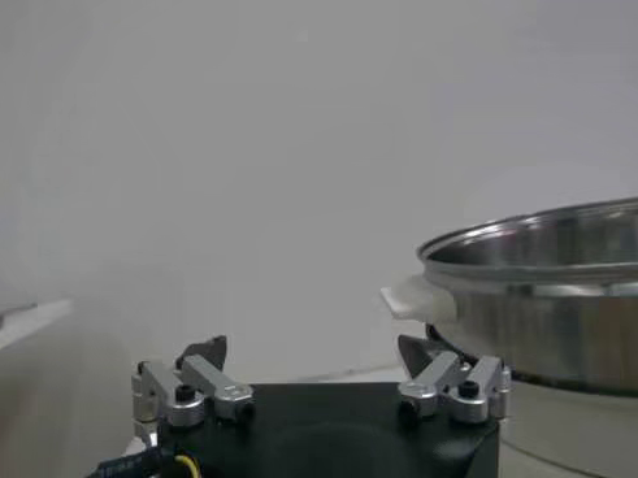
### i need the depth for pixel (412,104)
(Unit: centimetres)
65.5 cm

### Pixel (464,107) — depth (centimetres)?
65.9 cm

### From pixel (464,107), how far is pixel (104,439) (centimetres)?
78.0 cm

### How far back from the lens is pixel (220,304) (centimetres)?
66.7 cm

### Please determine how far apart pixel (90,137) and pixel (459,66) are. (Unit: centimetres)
57.1 cm

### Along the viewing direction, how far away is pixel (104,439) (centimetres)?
67.4 cm

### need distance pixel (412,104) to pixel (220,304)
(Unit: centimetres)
42.7 cm

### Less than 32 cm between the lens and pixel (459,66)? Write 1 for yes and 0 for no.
0

